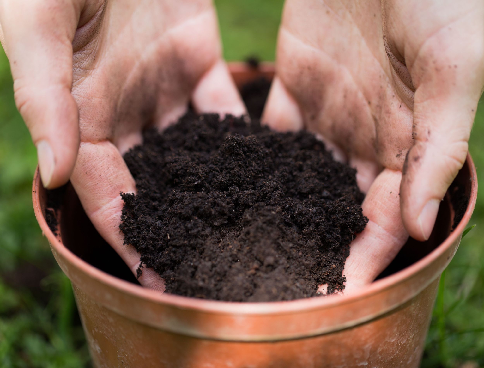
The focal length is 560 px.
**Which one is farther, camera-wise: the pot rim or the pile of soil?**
The pile of soil.

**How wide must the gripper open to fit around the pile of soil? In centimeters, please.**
9.5 cm.

